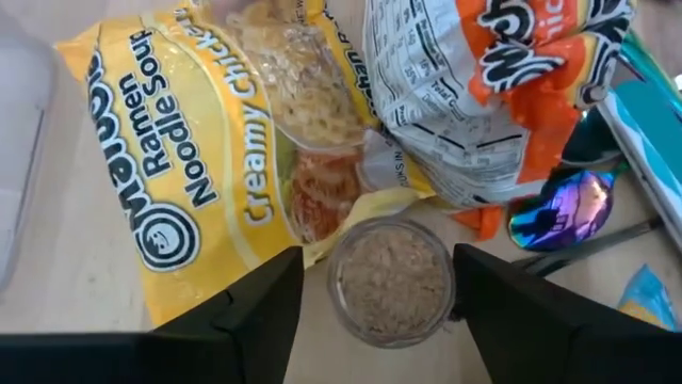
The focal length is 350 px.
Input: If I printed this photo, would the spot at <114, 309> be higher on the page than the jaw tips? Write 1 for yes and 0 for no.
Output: 0.
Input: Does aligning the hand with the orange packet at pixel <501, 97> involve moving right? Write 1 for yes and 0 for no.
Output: 1
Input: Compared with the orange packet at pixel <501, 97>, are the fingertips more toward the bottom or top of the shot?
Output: Bottom.
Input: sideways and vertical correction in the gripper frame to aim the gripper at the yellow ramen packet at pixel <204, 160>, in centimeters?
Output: 5.7 cm to the left / 2.7 cm up.
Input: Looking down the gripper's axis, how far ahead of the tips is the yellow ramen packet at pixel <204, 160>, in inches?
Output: 0.7 in.
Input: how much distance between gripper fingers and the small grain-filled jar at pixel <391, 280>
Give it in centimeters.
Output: 1.4 cm.
